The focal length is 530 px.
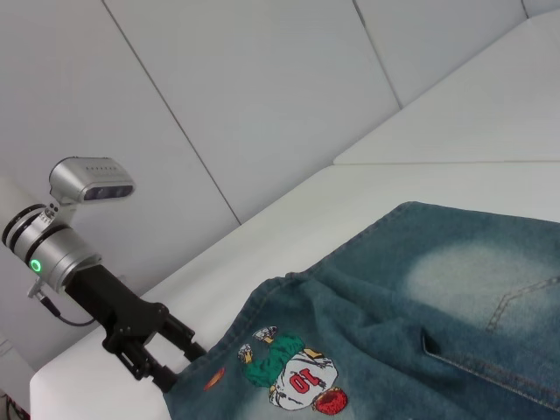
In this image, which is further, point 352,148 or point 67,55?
point 352,148

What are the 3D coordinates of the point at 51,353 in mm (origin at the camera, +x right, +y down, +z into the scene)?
(-360, 218, 823)

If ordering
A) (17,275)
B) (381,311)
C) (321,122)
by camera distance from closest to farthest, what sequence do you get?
(381,311) → (17,275) → (321,122)

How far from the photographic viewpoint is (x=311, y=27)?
0.91m

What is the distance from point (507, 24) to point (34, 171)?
0.93m

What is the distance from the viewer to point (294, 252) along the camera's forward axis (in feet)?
2.26

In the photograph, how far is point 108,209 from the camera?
81.9cm

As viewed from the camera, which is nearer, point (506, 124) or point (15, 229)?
point (15, 229)

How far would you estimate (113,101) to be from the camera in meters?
0.80

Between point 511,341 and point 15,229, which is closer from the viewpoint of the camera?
point 511,341

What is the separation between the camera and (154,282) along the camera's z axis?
0.87 m

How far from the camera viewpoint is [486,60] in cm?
101.1

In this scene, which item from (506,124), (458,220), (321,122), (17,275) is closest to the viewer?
(458,220)

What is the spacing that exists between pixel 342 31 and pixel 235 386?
67.4cm

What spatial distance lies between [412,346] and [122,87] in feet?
2.00

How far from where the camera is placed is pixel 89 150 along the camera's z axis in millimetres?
793

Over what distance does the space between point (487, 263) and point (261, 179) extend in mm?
523

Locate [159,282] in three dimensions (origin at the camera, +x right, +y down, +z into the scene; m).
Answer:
(-0.205, 0.116, 0.868)

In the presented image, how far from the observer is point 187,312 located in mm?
692

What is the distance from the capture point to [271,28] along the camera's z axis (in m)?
0.88

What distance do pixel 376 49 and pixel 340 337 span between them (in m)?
0.68

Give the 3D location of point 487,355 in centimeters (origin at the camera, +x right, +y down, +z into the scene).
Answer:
(12.5, 8.9, 32.9)

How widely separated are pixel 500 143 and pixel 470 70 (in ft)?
1.34
